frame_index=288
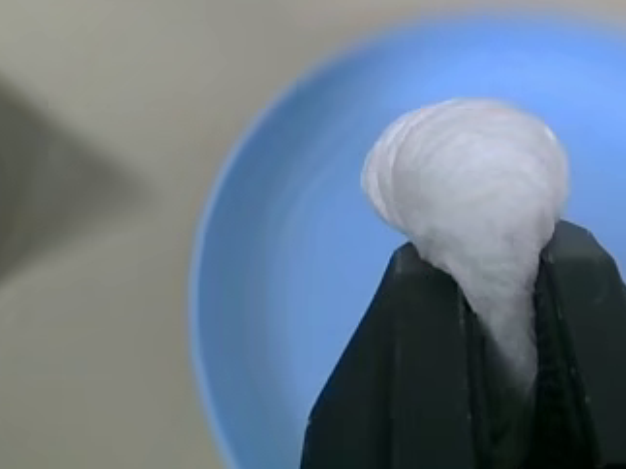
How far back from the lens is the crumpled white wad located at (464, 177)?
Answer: Depth: 0.079 metres.
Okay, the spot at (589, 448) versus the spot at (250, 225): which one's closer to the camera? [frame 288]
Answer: The spot at (589, 448) is closest.
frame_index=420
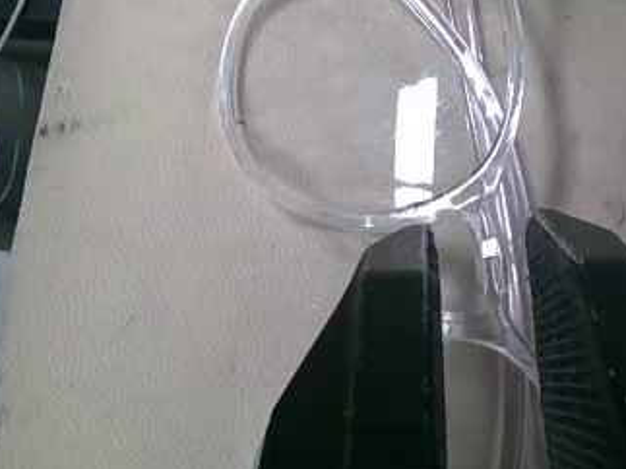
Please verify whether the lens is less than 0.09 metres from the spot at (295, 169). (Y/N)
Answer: N
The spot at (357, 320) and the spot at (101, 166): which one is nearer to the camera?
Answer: Going with the spot at (357, 320).
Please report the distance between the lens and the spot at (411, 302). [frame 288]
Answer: 0.071 metres.
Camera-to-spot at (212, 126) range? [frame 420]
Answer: Depth: 0.123 metres.
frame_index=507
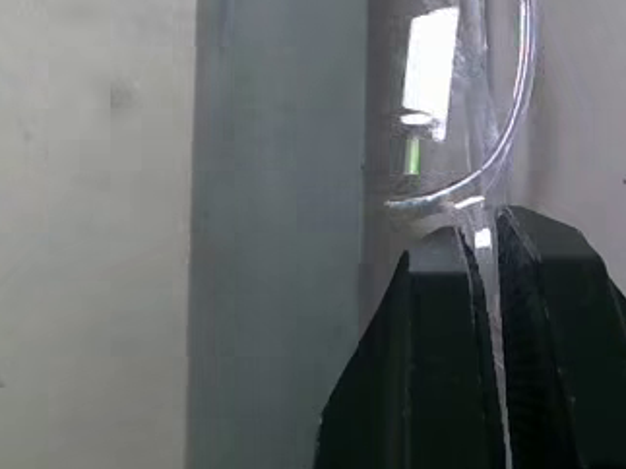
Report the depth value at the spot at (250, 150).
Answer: About 0.091 metres from the camera.
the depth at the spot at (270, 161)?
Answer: Roughly 0.089 metres from the viewpoint.
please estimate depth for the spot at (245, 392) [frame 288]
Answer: Estimated at 0.193 metres.
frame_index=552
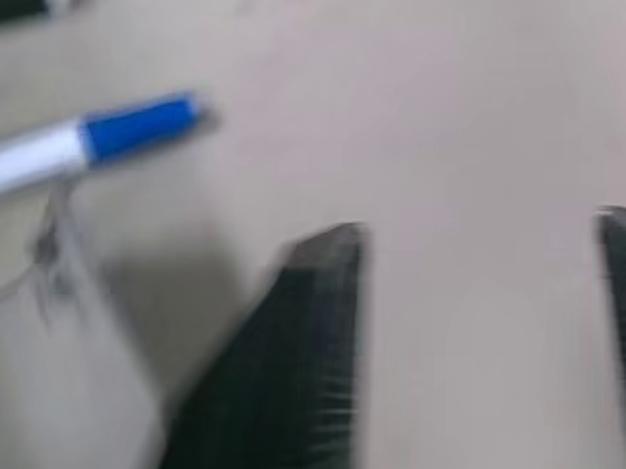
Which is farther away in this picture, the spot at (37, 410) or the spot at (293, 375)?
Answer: Probably the spot at (37, 410).
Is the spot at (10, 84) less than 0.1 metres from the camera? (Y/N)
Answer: N
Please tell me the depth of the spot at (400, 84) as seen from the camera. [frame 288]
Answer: 0.246 metres.
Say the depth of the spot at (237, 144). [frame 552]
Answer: The spot at (237, 144) sits about 0.227 metres away.
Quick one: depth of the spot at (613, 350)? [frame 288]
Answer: Its depth is about 0.065 metres.
